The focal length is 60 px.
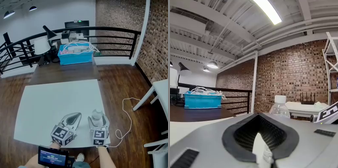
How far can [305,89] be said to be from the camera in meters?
1.256

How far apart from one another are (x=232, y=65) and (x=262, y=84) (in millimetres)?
2444

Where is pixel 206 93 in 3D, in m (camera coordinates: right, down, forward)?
(-0.513, 0.109, 0.605)

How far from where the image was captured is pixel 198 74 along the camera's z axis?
12.351 ft

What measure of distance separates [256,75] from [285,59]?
1115mm

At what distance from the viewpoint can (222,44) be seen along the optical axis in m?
2.225

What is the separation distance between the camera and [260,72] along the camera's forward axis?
2.187 m

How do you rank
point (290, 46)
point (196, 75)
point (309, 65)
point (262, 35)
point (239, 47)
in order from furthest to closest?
point (196, 75) > point (239, 47) > point (262, 35) > point (290, 46) > point (309, 65)

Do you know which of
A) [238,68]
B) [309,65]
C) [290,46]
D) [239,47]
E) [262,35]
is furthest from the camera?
[238,68]

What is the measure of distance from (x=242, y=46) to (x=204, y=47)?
5.791ft

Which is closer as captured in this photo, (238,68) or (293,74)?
(293,74)

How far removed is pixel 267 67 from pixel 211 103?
6.065 feet

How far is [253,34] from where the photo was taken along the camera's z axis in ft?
6.194

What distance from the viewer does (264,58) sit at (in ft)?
7.079

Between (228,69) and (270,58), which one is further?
(228,69)

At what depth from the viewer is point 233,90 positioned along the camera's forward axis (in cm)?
169.7

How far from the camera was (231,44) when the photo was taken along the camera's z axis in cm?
218.9

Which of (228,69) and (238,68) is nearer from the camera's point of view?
(238,68)

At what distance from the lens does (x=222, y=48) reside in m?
2.683

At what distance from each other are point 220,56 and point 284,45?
352.9cm

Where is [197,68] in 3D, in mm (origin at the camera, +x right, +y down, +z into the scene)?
(-4104, -1108, 3660)

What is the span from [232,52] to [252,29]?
1.822m

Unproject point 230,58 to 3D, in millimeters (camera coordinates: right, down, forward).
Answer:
(-1248, -1382, 3224)
